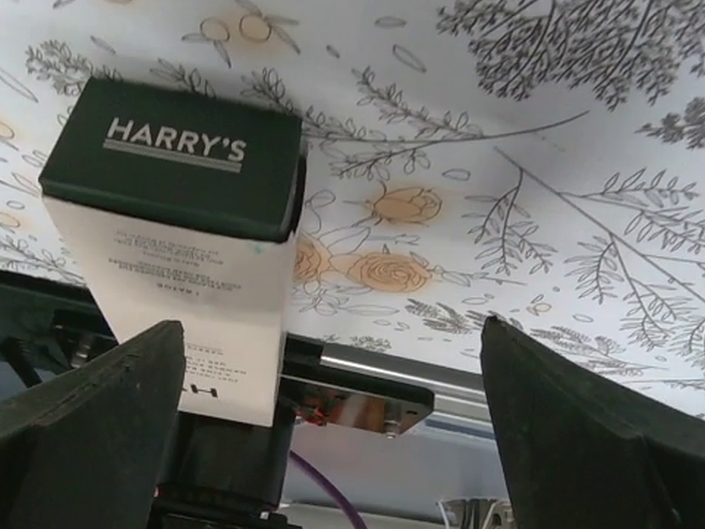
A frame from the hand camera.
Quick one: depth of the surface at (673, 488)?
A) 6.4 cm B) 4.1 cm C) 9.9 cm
A

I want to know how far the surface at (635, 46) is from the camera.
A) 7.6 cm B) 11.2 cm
B

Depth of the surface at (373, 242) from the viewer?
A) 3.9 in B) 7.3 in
B

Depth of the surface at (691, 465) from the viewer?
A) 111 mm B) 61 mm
B

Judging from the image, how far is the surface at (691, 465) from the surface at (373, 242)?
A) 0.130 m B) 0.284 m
A

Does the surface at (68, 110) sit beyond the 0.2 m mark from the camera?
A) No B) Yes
A

